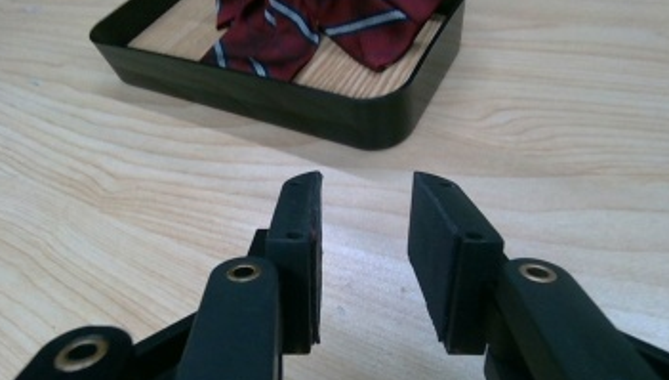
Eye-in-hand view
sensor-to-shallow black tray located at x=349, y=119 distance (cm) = 17.3
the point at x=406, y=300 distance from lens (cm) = 14.3
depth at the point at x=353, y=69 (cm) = 20.6
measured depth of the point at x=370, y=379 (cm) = 13.0
